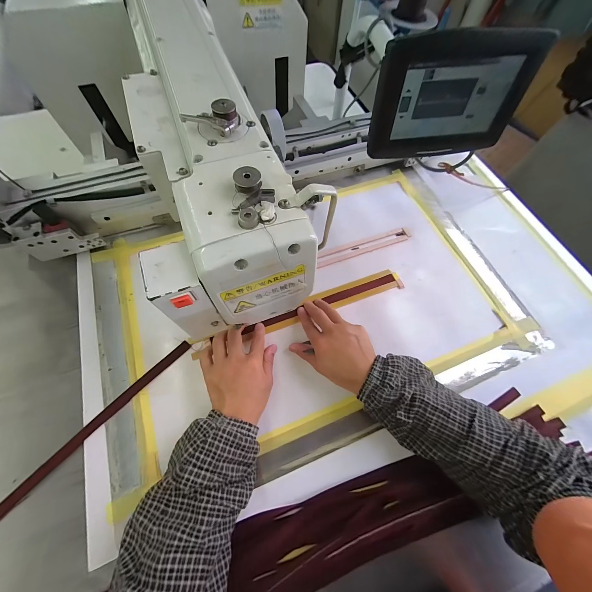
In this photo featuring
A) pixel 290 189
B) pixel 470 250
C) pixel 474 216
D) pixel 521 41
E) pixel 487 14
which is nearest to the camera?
pixel 290 189

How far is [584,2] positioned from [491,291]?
1487 millimetres

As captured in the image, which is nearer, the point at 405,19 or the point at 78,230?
the point at 78,230

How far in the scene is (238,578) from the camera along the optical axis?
30.3 centimetres

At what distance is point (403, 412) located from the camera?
0.343 metres

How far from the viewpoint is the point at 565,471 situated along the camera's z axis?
11.37 inches

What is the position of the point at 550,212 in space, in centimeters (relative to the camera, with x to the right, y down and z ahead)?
(123.1, -40.5, 125.3)

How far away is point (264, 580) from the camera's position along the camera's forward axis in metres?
0.303

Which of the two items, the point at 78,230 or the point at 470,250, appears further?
the point at 470,250

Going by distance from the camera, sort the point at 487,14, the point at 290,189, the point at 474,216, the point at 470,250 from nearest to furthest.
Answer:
the point at 290,189
the point at 470,250
the point at 474,216
the point at 487,14

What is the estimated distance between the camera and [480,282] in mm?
511

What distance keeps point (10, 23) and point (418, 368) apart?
879 mm

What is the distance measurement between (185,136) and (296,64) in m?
0.508

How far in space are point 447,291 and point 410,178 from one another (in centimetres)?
30.2

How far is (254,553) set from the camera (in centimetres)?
31.4

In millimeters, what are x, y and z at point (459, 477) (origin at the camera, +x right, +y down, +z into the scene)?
(211, 234, 334)

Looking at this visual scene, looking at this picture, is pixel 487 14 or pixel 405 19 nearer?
pixel 405 19

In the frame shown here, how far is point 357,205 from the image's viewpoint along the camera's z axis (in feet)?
1.871

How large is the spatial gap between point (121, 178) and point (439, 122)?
0.522 metres

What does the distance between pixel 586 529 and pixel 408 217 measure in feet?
1.659

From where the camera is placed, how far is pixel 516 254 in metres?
0.544

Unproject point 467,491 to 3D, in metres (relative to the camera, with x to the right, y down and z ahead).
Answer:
(0.221, 0.252, 0.333)

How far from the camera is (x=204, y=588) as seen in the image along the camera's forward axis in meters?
0.268
